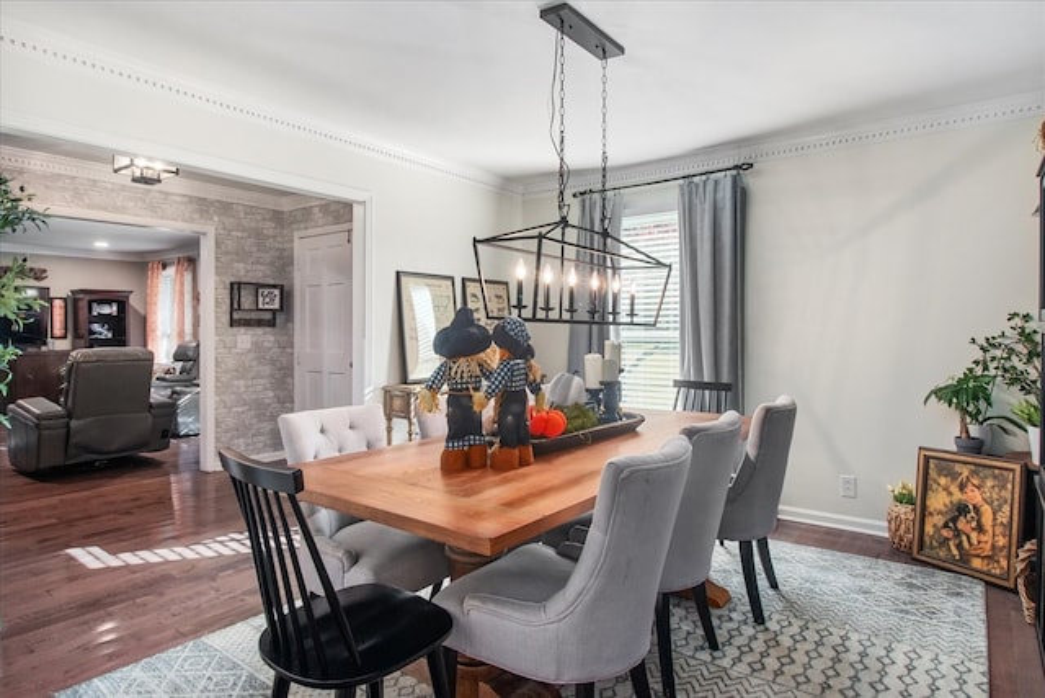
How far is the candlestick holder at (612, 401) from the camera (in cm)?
305.7
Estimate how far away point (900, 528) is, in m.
3.584
